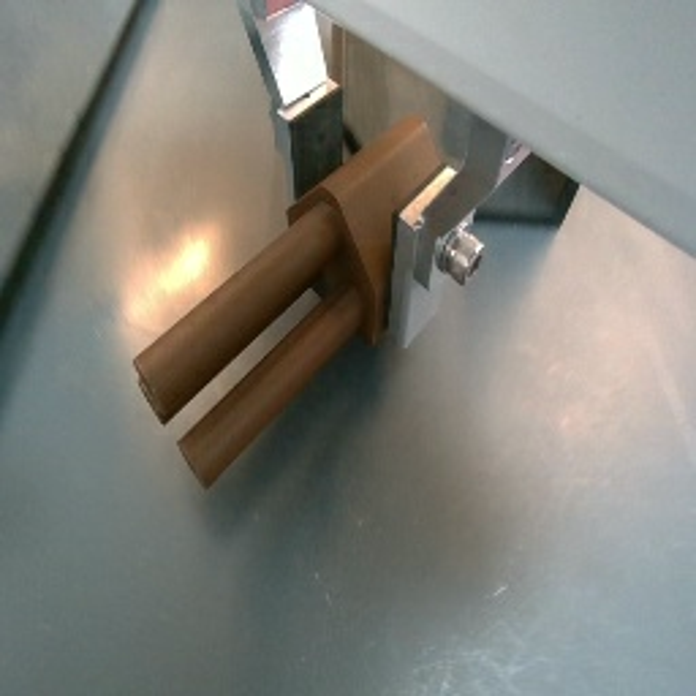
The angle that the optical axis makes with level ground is 55 degrees.
